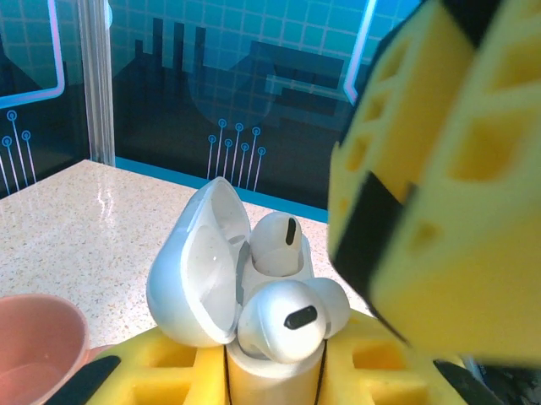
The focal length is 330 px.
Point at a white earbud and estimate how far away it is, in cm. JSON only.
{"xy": [276, 235], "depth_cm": 8.2}
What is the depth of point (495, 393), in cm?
37.1
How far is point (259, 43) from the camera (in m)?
0.603
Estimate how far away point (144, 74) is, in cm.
67.1
